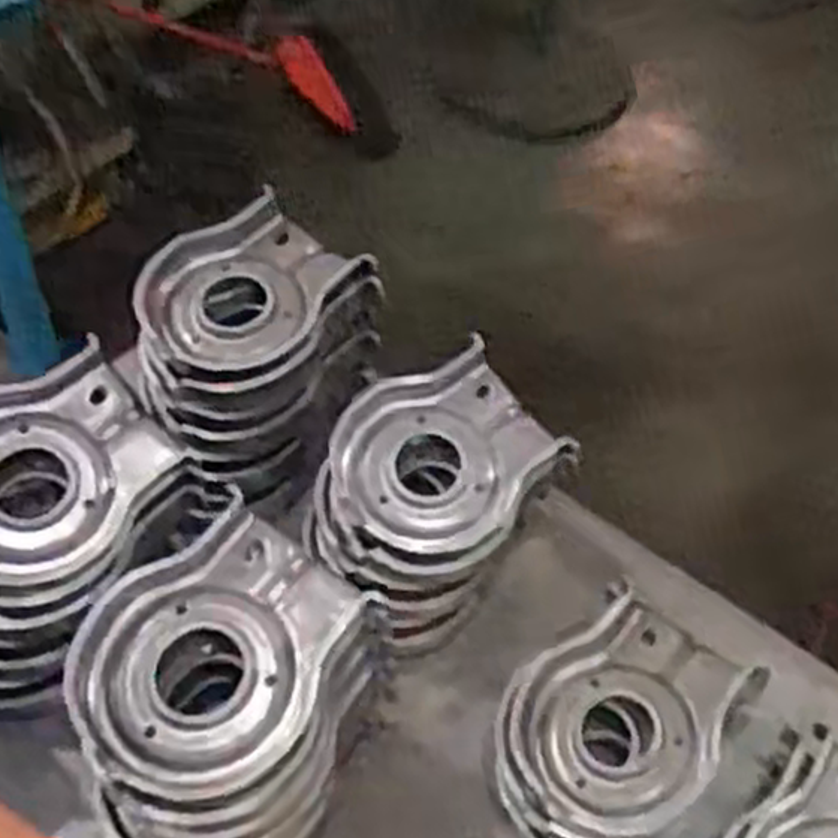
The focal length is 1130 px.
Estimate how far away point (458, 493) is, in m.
0.61
